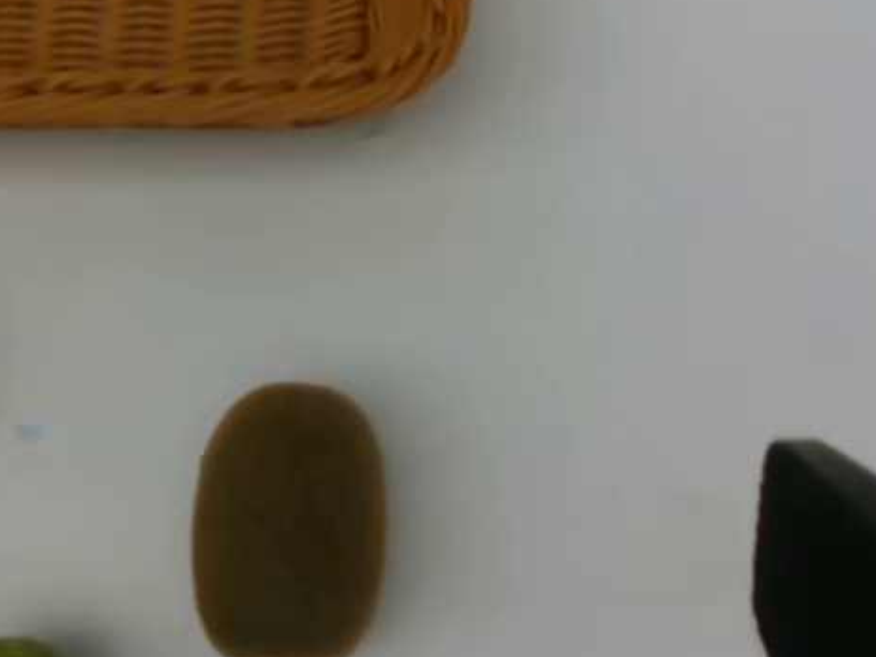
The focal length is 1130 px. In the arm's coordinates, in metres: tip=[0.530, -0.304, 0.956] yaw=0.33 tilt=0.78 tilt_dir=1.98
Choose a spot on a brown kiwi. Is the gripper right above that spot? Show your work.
Brown kiwi: at (289, 506)
Going straight down, the gripper lands at: (405, 621)
Error right in the image ≈ -0.030 m
Error up in the image ≈ 0.027 m
Image right, in the arm's axes = (cos(yaw), sin(yaw)) = (cos(0.33), sin(0.33)) = (0.946, 0.324)
Image up, in the arm's axes = (-sin(yaw), cos(yaw)) = (-0.324, 0.946)
Move = error right × image right + error up × image up = -0.030 × (0.946, 0.324) + 0.027 × (-0.324, 0.946) = (-0.037, 0.016) m
Target = tip + move = (0.530, -0.304) + (-0.037, 0.016) = (0.493, -0.288) m
Distance to move = √((-0.037)² + 0.016²) = 0.040 m
Lined up (within 0.02 m)? 0.040 ≥ 0.02, so no
